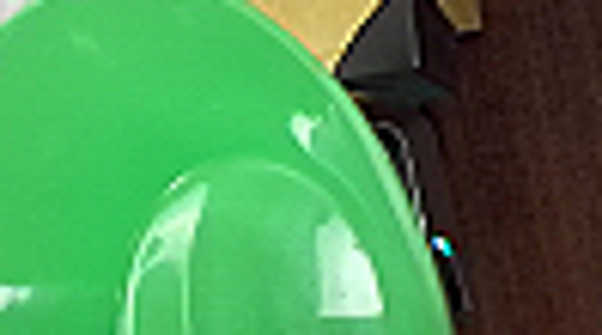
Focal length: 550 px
Which of the spot at pixel (118, 240) and the spot at pixel (556, 33) is the camera farther from?
[a] the spot at pixel (556, 33)
[b] the spot at pixel (118, 240)
Answer: a
I need to know: is the spot at pixel (191, 167) nearer the camera than the spot at pixel (513, 70) is?
[a] No
[b] Yes
Answer: b
Distance of the spot at pixel (191, 167) relative to the spot at pixel (513, 70)?
[a] 1670 mm
[b] 887 mm
Answer: b
